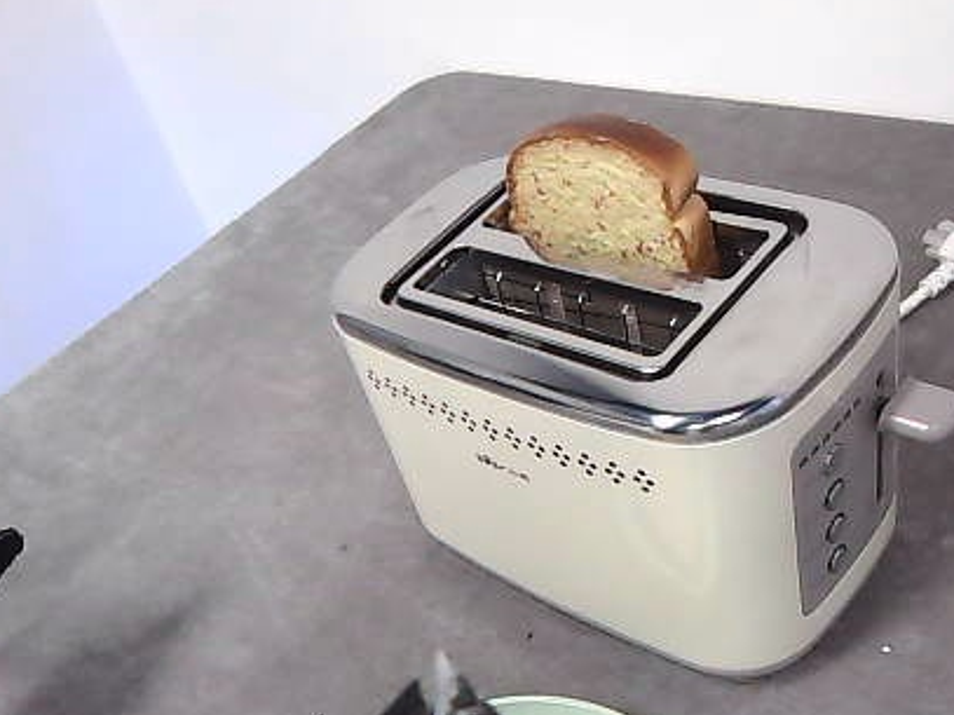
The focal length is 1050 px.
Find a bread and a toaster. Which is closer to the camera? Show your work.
Bread: pixel (601, 184), depth ~ 46.7 cm
Toaster: pixel (664, 458), depth ~ 40.3 cm
Comparison: 40.3 < 46.7
Closer to the camera: toaster
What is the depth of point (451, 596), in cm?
60.7
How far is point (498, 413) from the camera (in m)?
0.455
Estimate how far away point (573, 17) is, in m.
0.956
